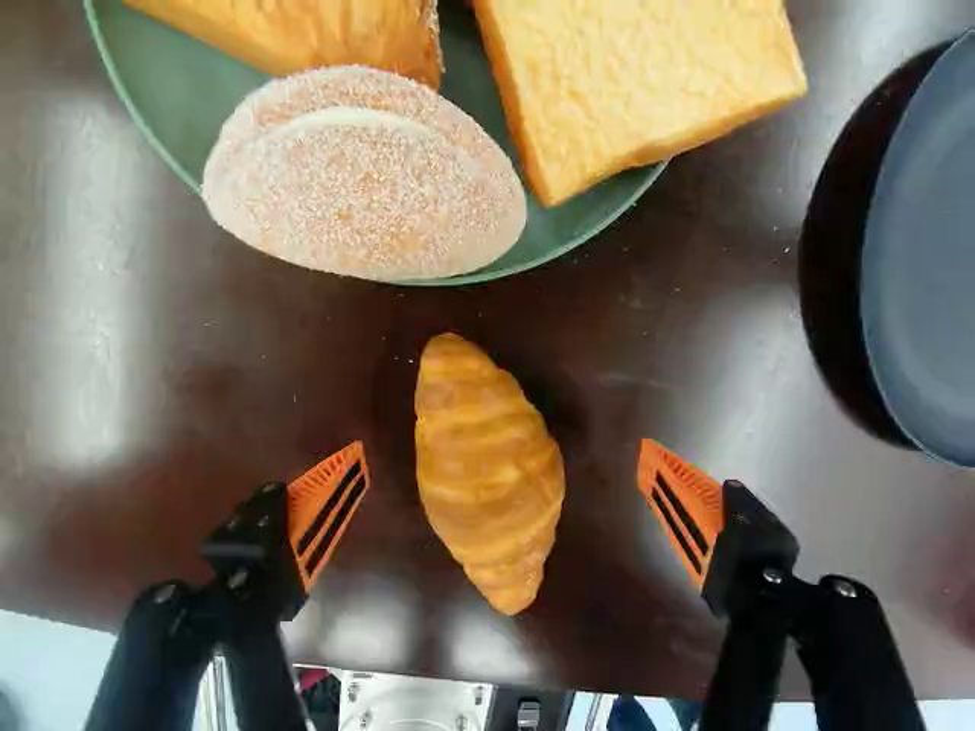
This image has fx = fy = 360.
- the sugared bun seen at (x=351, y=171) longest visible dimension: 10.3 centimetres
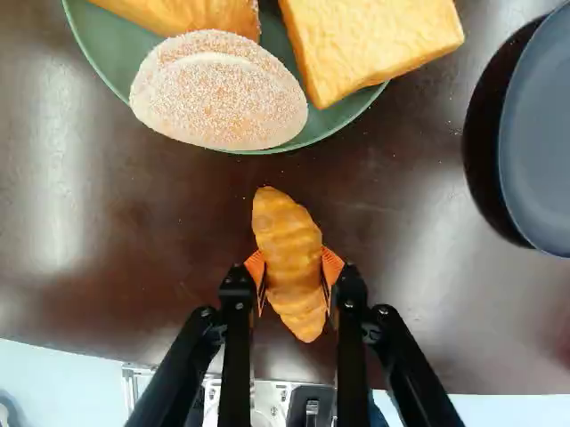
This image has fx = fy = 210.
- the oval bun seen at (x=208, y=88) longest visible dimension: 10.4 centimetres
